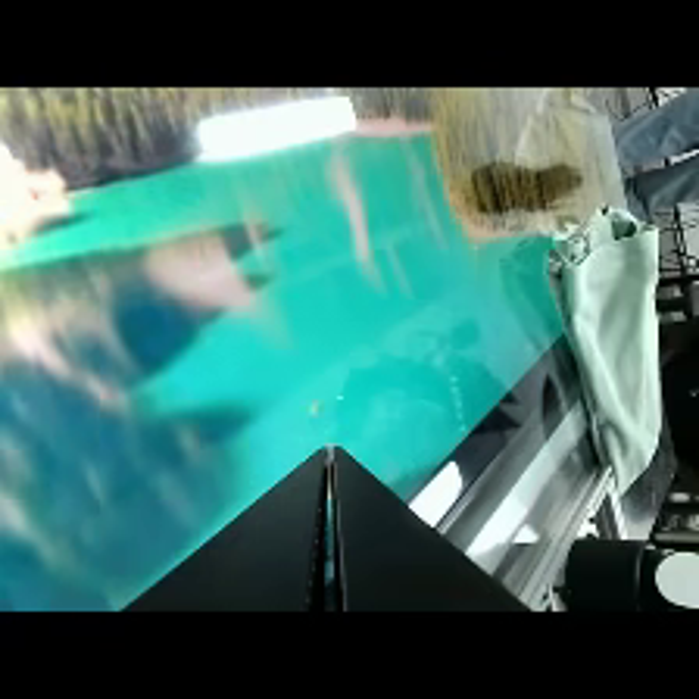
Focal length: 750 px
What's the distance from my viewpoint to the point at (659, 170)?
(A) 188.7 in
(B) 99.6 in
-> B
Tell me the distance from the camera to the point at (550, 507).
(A) 108.7 in
(B) 32.4 in
(C) 59.4 in
-> B
Determine whether the point at (63, 382) is positioned at a distance of less than 30 in from the camera.
(A) No
(B) Yes
-> B
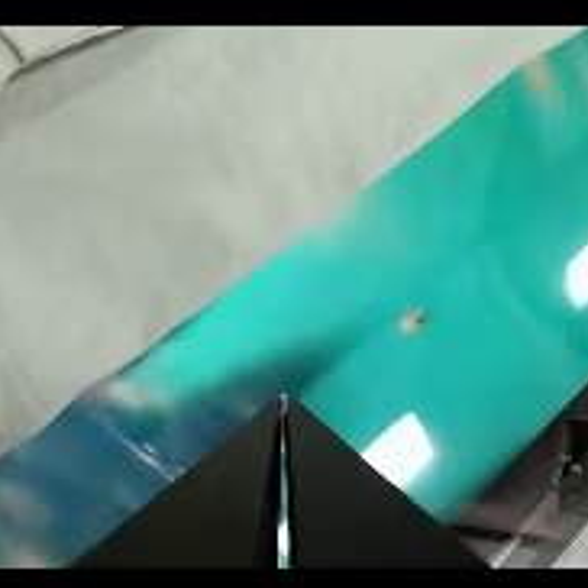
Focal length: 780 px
What's the distance from my viewpoint to the point at (59, 121)?
(A) 10.4 in
(B) 17.7 in
-> A
Tell me the distance from the camera to the point at (185, 75).
(A) 5.9 in
(B) 11.4 in
-> B
Determine whether the point at (573, 105) is positioned at a distance of less than 9 in from the camera.
(A) Yes
(B) No
-> B
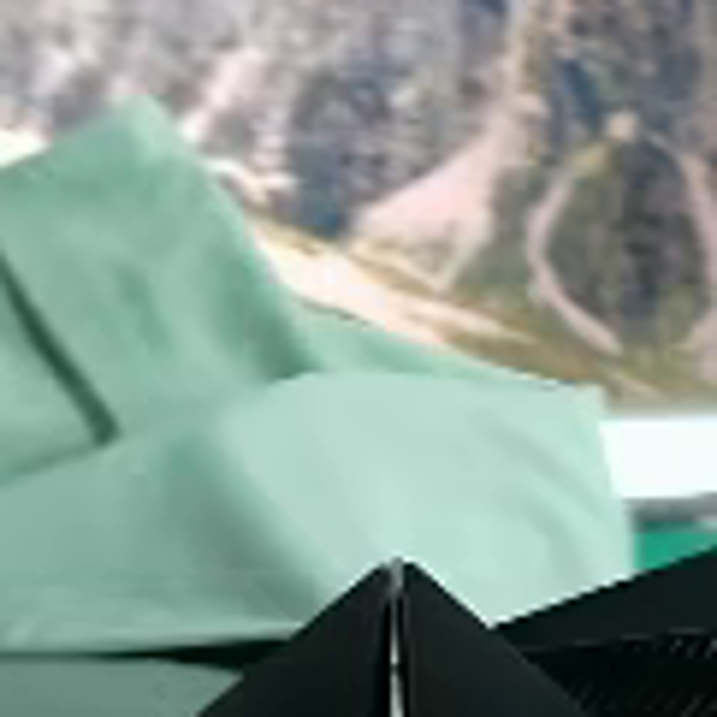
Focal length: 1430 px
What's the distance from my viewpoint to the point at (660, 548)?
(A) 51.9 in
(B) 36.1 in
(C) 25.1 in
-> C
Tell me the distance from the camera to the point at (14, 346).
(A) 9.5 in
(B) 17.5 in
(C) 5.1 in
(D) 32.4 in
-> B
Determine whether the point at (322, 192) is positioned at a distance of less than 10 in from the camera.
(A) Yes
(B) No
-> B
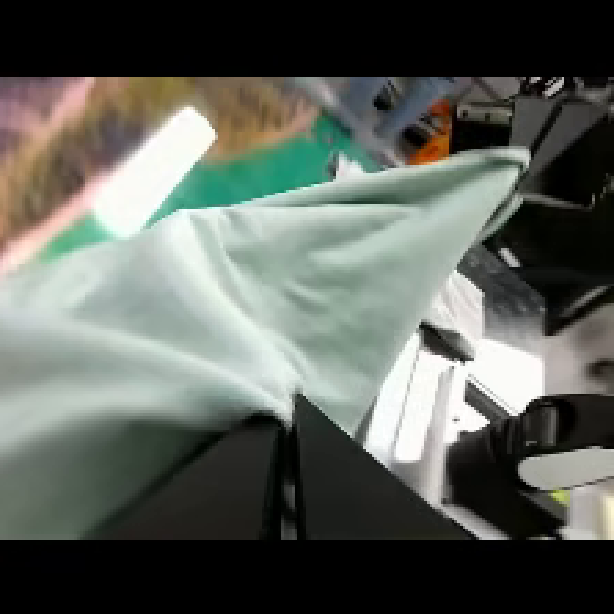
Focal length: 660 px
What's the distance from my viewpoint to the point at (535, 494)?
(A) 29.9 in
(B) 6.4 in
(C) 13.9 in
-> A
Tell me the distance from the camera to the point at (42, 246).
(A) 25.4 in
(B) 36.5 in
(C) 75.6 in
(D) 52.5 in
-> A
Determine whether the point at (254, 161) is positioned at a distance of less than 18 in from the camera.
(A) Yes
(B) No
-> B
